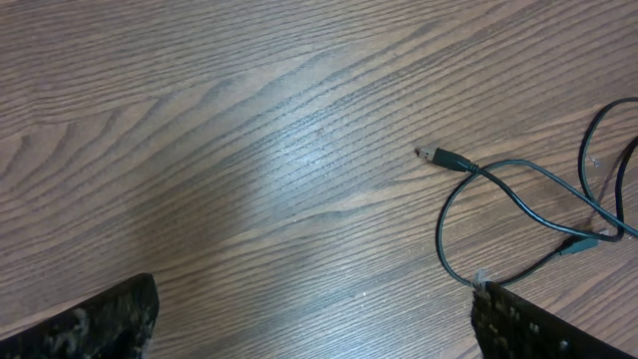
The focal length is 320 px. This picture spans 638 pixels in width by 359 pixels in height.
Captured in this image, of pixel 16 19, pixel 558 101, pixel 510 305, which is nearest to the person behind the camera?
pixel 510 305

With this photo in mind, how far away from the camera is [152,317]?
0.093 m

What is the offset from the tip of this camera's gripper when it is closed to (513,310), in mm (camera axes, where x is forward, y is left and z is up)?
(-19, -47, 3)

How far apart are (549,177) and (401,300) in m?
0.184

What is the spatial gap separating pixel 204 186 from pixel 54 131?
4.39 inches

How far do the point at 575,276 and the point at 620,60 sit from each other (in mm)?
220

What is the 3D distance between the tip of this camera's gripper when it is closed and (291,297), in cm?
18.2

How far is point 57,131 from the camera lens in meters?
0.231

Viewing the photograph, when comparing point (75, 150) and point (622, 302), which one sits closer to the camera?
point (75, 150)

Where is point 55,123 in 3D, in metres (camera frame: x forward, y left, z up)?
(0.230, 0.191, 0.041)

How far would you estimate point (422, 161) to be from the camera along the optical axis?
0.284 m

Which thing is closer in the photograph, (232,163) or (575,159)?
(232,163)

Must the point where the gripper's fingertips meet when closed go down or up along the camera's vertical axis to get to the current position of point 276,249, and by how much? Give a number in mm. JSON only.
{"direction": "down", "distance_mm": 23}

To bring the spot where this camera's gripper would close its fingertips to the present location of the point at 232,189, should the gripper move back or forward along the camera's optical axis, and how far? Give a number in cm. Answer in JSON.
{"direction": "forward", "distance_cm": 15.9}

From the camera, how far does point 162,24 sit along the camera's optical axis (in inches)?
9.53

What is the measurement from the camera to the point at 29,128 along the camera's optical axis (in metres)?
0.228

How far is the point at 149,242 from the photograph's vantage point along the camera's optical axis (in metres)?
0.244

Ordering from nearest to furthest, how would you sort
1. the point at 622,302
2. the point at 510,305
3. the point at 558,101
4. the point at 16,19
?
the point at 510,305
the point at 16,19
the point at 558,101
the point at 622,302

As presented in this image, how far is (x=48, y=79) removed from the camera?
0.229 meters

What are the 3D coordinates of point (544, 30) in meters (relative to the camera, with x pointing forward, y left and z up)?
(0.304, -0.213, 0.142)

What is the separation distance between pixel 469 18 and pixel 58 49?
33.1cm

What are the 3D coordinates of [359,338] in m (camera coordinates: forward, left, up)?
(0.277, -0.034, -0.136)

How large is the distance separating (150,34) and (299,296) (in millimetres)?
234

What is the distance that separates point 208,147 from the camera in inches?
9.85

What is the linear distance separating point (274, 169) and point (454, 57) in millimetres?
187

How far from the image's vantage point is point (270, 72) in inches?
10.15

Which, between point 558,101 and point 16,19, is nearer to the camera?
point 16,19
